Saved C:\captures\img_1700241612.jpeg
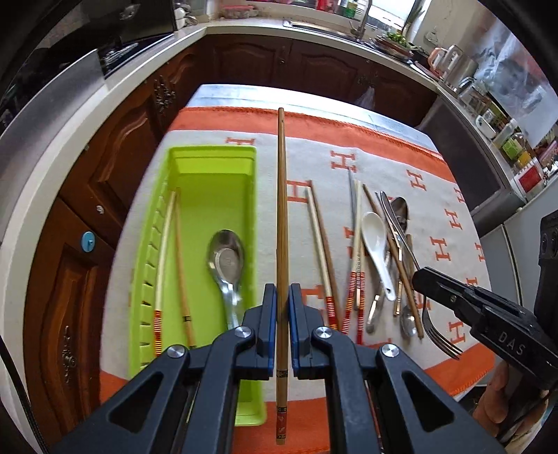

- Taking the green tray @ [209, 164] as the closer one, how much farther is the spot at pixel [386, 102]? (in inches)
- Approximately 20.5 inches
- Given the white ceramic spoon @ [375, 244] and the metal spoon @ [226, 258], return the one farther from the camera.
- The white ceramic spoon
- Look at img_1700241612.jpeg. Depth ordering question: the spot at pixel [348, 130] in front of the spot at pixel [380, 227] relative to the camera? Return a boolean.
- False
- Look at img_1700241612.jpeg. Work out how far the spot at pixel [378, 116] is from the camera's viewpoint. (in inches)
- Approximately 18.1 inches
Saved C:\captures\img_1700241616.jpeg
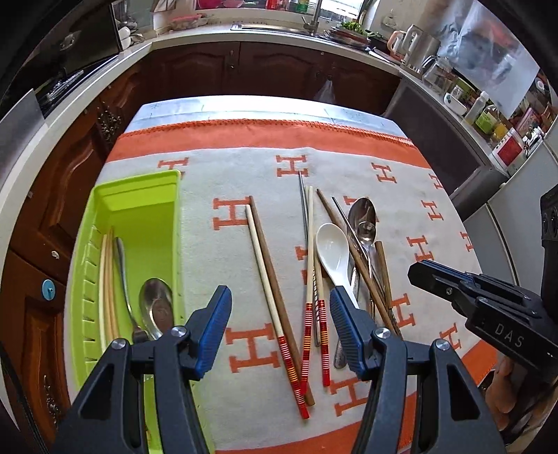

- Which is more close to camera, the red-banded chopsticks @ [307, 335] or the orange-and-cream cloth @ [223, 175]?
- The red-banded chopsticks
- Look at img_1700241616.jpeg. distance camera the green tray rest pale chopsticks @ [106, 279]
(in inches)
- Approximately 6.7 inches
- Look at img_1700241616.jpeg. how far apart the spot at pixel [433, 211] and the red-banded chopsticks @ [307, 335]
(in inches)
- Approximately 12.7 inches
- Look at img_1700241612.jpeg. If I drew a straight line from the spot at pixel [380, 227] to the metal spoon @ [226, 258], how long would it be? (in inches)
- Approximately 8.1 inches
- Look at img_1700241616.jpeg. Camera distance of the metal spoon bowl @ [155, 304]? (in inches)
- Approximately 6.7 inches
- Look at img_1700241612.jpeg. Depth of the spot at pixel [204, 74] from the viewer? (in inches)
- Approximately 26.6 inches
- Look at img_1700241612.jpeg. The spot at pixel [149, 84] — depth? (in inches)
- Approximately 13.8 inches
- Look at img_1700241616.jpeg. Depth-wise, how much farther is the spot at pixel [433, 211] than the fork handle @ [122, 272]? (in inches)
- Approximately 5.4 inches
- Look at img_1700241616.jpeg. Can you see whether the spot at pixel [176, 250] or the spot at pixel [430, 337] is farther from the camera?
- The spot at pixel [430, 337]
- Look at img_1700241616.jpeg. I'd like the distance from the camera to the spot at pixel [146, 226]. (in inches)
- Approximately 8.4 inches
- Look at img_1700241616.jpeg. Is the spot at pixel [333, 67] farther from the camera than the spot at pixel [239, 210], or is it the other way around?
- The spot at pixel [333, 67]
